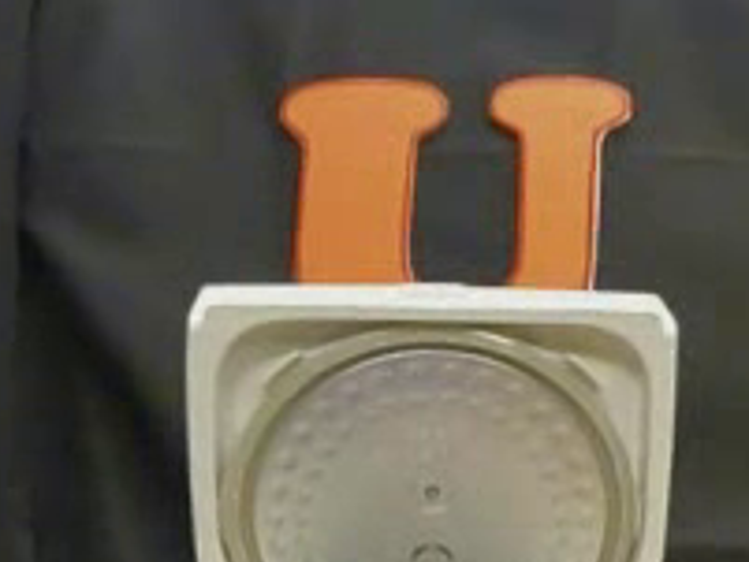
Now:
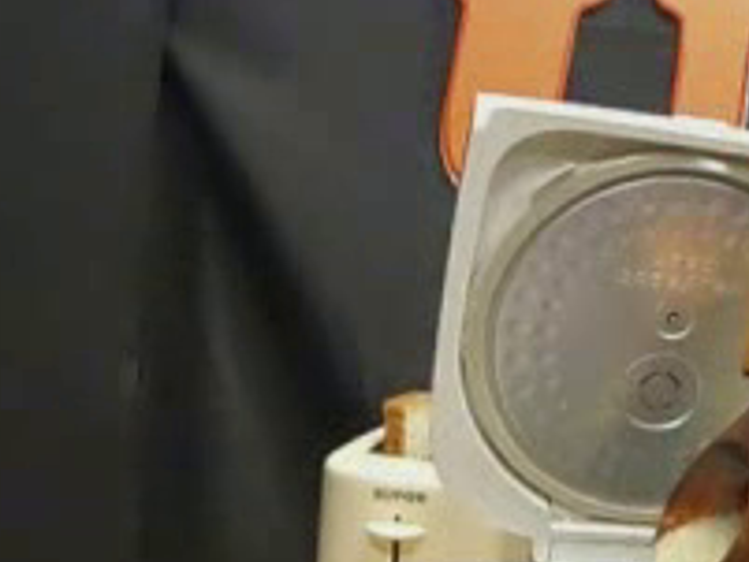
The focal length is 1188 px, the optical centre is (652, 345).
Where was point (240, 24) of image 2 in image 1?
[89, 191]
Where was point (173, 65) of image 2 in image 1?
[29, 239]
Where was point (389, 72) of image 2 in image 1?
[238, 227]
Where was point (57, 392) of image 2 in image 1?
out of view
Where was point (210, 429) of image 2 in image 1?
out of view
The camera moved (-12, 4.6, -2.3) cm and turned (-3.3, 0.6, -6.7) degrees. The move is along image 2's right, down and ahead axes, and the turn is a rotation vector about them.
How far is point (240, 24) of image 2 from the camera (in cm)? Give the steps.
Same point in image 1: (89, 191)
Lens distortion: too large to triangulate
Depth by eye: about 97.5 cm
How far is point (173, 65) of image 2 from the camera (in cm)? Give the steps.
Same point in image 1: (29, 239)
Lens distortion: too large to triangulate
Depth by eye: about 97.2 cm
